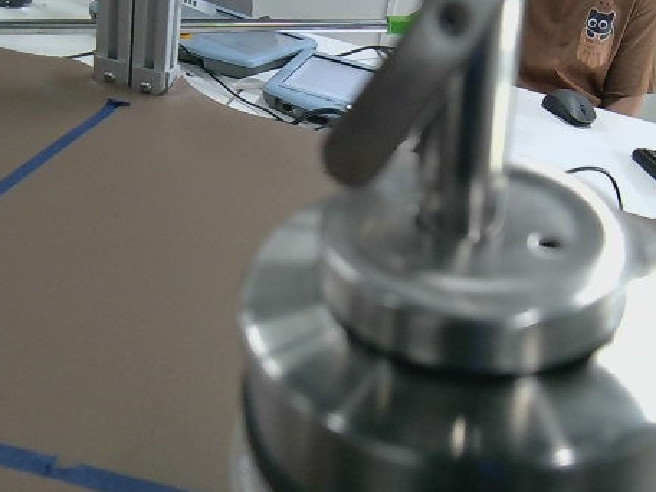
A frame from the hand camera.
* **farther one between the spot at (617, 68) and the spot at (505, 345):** the spot at (617, 68)
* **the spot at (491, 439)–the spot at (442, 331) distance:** 19mm
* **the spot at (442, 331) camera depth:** 110mm
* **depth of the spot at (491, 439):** 108mm
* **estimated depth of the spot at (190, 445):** 298mm
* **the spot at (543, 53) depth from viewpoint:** 1352mm
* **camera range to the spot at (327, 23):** 904mm
